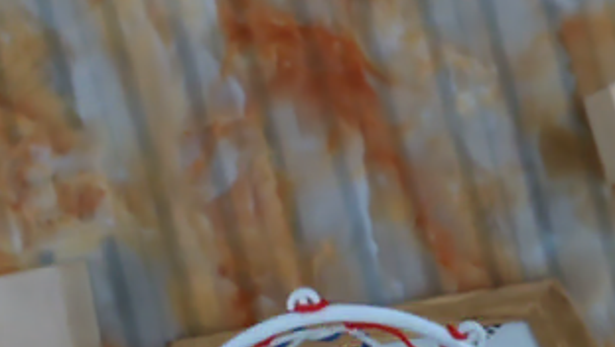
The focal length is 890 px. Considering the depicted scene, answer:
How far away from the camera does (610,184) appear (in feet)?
1.913

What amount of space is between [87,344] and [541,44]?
0.350 meters

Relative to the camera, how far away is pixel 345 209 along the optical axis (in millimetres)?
589

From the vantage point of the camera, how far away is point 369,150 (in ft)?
1.938

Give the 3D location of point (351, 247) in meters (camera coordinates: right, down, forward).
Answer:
(0.029, 0.049, 0.588)

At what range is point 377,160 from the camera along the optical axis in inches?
23.23

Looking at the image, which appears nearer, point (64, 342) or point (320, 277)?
point (64, 342)

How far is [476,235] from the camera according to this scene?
586 mm

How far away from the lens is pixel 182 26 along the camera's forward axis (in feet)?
1.962

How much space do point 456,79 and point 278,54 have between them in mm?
119

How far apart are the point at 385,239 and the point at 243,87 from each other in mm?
137

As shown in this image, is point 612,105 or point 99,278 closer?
point 612,105

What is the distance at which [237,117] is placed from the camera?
0.594 meters

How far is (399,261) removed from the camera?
1.925 ft

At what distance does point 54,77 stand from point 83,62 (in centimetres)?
2.2

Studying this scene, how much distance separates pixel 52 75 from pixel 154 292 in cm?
15.6

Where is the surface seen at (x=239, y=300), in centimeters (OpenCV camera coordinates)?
(-4.5, 8.4, 58.9)

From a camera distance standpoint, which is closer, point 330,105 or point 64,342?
point 64,342

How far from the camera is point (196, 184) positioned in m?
0.593

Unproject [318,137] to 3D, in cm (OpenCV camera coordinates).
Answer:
(0.7, -2.4, 59.2)

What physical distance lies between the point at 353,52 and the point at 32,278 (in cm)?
24.6
